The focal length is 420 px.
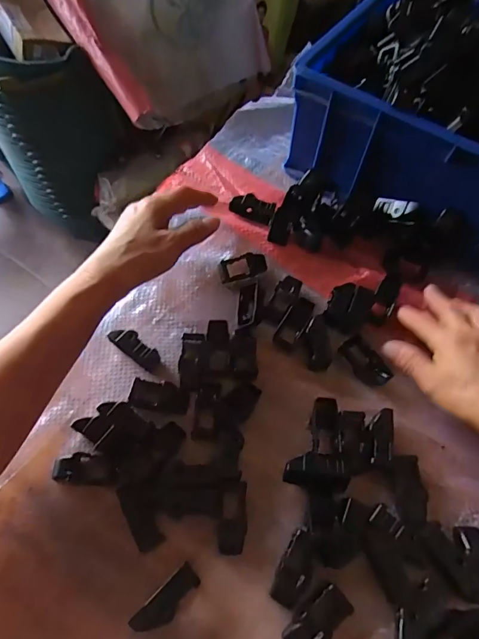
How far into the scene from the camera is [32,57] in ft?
2.93

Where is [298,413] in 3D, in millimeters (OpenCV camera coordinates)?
(52, 83, 365)

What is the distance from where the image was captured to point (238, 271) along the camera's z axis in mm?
413

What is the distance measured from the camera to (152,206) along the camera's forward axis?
0.33 metres

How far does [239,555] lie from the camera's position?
311mm

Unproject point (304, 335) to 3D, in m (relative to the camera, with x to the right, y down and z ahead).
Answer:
(0.060, 0.015, 0.381)

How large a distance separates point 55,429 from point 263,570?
198mm

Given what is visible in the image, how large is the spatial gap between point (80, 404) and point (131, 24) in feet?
3.09

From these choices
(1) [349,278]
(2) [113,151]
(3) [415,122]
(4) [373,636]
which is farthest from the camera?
(2) [113,151]

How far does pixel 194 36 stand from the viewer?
0.98 m

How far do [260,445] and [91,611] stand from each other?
169 mm

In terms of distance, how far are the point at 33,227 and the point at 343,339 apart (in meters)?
1.44

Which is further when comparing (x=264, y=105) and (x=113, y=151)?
(x=113, y=151)

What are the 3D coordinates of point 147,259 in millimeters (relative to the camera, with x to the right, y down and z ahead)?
(-70, -46, 318)

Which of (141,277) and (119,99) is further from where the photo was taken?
(119,99)

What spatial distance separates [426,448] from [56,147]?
127.0 cm

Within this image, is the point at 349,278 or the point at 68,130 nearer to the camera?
the point at 349,278

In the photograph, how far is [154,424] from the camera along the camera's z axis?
335 millimetres

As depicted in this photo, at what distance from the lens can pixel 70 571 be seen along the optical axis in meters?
0.31

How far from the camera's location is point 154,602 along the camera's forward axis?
275mm

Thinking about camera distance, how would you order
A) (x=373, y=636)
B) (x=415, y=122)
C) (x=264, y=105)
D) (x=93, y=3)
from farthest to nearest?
1. (x=93, y=3)
2. (x=264, y=105)
3. (x=415, y=122)
4. (x=373, y=636)

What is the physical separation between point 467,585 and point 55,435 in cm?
33.0

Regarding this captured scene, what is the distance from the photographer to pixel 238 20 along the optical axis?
1008 mm
